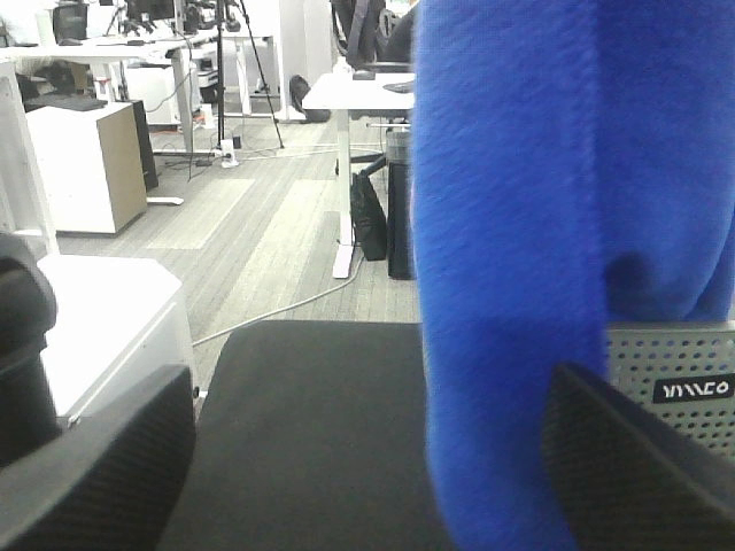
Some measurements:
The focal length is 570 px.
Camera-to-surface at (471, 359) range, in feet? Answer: 0.4 feet.
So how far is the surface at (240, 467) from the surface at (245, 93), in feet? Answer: 15.3 feet.
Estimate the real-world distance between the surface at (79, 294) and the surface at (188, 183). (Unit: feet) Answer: 7.7 feet.
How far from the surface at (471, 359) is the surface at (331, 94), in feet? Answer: 7.3 feet.
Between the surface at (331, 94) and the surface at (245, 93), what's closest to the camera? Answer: The surface at (331, 94).
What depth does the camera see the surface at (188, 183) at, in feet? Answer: 11.8 feet.
